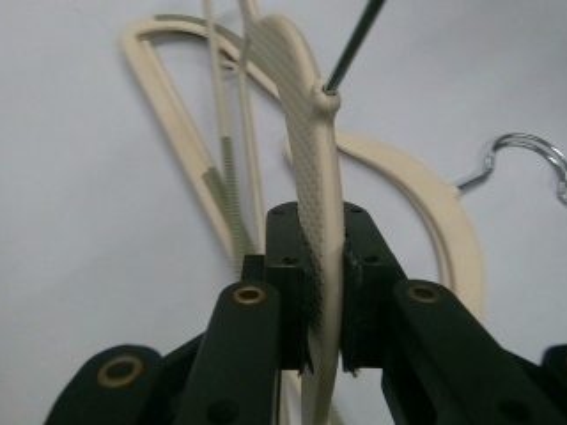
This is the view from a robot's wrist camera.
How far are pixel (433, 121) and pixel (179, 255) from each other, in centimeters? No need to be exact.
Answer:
18
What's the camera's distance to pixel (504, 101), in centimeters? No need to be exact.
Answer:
26
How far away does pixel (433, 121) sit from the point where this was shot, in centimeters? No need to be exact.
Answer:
26
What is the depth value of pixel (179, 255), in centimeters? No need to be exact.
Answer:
21
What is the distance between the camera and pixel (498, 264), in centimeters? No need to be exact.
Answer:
21
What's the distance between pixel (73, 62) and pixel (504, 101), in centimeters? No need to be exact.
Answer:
30
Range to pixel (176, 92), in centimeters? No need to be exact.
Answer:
26
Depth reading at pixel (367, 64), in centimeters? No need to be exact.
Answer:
28
